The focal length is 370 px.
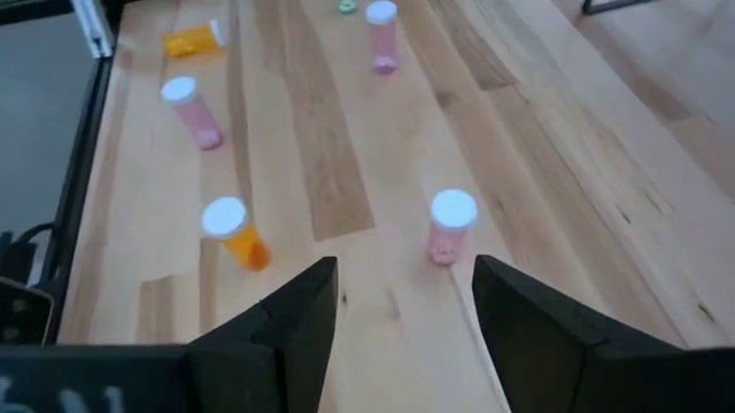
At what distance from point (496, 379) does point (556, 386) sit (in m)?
0.177

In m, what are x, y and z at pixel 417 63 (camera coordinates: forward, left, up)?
(0.378, -0.045, 0.147)

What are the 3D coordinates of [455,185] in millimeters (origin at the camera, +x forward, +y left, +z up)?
(298, -66, 18)

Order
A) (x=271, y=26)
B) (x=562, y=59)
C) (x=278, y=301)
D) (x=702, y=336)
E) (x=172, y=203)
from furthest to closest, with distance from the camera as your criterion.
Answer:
1. (x=271, y=26)
2. (x=562, y=59)
3. (x=172, y=203)
4. (x=702, y=336)
5. (x=278, y=301)

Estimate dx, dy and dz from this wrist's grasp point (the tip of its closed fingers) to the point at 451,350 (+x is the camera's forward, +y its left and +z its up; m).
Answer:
(0.124, -0.039, -0.071)

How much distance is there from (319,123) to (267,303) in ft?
0.944

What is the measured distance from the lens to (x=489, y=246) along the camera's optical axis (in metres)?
0.269

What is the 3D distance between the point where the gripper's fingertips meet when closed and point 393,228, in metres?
0.172

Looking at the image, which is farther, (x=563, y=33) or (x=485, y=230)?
(x=563, y=33)

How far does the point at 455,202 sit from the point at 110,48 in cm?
43.8

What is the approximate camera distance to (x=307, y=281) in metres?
0.085

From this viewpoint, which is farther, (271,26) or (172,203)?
(271,26)

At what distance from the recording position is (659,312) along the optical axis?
23.7 centimetres

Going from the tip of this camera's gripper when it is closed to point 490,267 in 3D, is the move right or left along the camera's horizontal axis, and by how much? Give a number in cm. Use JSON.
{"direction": "right", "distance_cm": 1.9}

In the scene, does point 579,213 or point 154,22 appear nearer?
point 579,213

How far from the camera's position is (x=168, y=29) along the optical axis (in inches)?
17.28

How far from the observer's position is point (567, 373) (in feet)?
0.206

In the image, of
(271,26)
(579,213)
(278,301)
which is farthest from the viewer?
(271,26)

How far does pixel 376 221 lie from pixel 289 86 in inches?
7.06

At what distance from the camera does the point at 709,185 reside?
0.284 meters

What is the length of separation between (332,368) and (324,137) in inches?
7.63

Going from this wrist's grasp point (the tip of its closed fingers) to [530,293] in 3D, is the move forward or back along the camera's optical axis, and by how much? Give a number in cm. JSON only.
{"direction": "back", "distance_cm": 3.0}

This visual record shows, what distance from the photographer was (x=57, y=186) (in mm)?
337

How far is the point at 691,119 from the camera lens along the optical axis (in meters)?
0.318

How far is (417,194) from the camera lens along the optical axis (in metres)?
0.296

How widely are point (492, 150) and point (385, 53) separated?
0.141m

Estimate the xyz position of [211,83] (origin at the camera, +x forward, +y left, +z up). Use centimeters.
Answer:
(38.2, 16.6, 12.9)
